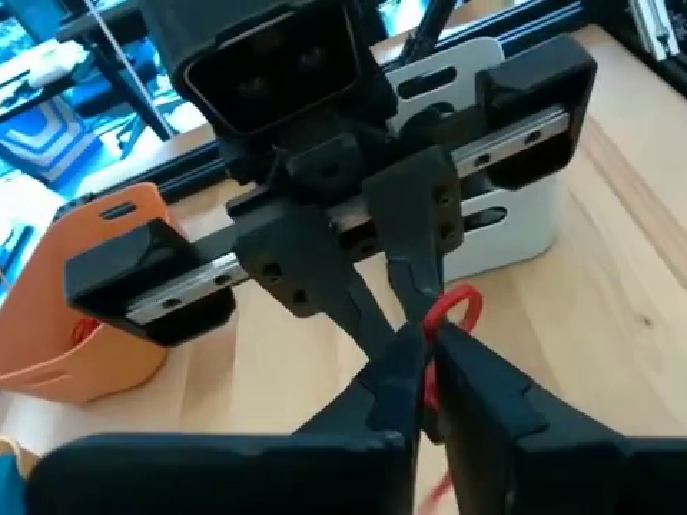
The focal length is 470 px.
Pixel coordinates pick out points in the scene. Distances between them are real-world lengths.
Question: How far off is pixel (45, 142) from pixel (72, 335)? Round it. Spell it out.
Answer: Three hundred thirty-one centimetres.

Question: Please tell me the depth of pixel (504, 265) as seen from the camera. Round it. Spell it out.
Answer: Thirty-three centimetres.

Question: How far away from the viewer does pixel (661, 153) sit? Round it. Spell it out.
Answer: Thirty-three centimetres.

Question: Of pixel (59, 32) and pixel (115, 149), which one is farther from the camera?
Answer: Pixel (115, 149).

